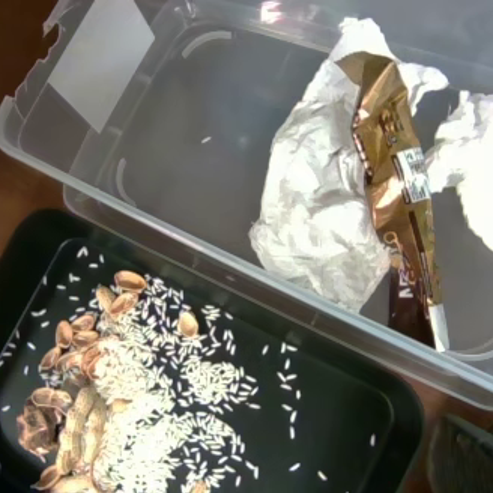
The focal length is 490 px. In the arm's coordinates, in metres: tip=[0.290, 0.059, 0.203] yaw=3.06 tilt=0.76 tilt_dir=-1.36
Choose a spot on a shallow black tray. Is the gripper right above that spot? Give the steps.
Shallow black tray: at (361, 411)
Going straight down, the gripper lands at: (288, 417)
Error right in the image ≈ 0.042 m
Error up in the image ≈ 0.004 m
Image right, in the arm's axes = (cos(yaw), sin(yaw)) = (cos(3.06), sin(3.06)) = (-0.997, 0.082)
Image up, in the arm's axes = (-sin(yaw), cos(yaw)) = (-0.082, -0.997)
Move = error right × image right + error up × image up = 0.042 × (-0.997, 0.082) + 0.004 × (-0.082, -0.997) = (-0.042, -0.001) m
New position = tip + move = (0.290, 0.059) + (-0.042, -0.001) = (0.248, 0.058) m
Distance to move = √((-0.042)² + (-0.001)²) = 0.042 m
Lined up (within 0.02 m)? 0.042 ≥ 0.02, so no
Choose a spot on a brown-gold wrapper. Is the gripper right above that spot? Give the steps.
Brown-gold wrapper: at (384, 134)
Going straight down, the gripper lands at: (288, 417)
Error right in the image ≈ 0.063 m
Error up in the image ≈ 0.153 m
Image right, in the arm's axes = (cos(yaw), sin(yaw)) = (cos(3.06), sin(3.06)) = (-0.997, 0.082)
Image up, in the arm's axes = (-sin(yaw), cos(yaw)) = (-0.082, -0.997)
Move = error right × image right + error up × image up = 0.063 × (-0.997, 0.082) + 0.153 × (-0.082, -0.997) = (-0.075, -0.147) m
New position = tip + move = (0.290, 0.059) + (-0.075, -0.147) = (0.215, -0.088) m
Distance to move = √((-0.075)² + (-0.147)²) = 0.165 m
Lined up (within 0.02 m)? 0.165 ≥ 0.02, so no
